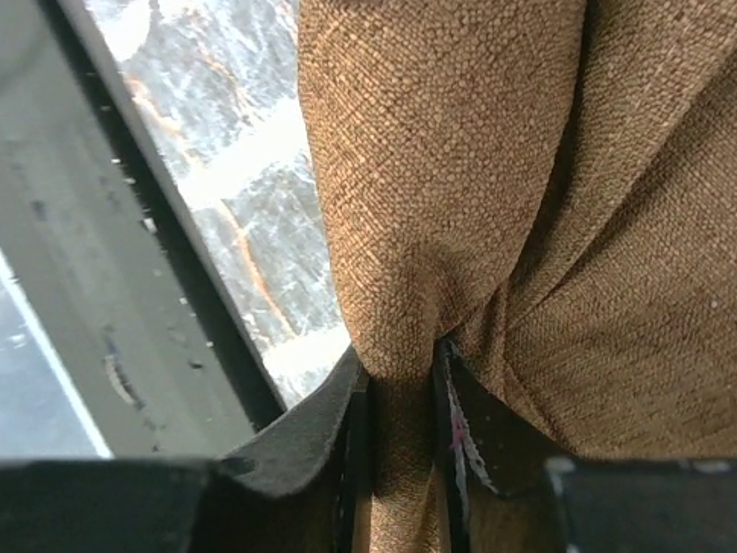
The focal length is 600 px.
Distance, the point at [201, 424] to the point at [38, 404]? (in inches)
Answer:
~5.5 in
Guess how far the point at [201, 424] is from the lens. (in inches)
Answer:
~9.6 in
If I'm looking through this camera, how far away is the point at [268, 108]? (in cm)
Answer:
~16.6 cm
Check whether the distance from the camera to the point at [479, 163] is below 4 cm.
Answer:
no
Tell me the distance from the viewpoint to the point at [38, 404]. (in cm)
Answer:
~32.9 cm
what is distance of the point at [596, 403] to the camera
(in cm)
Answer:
~13.4 cm
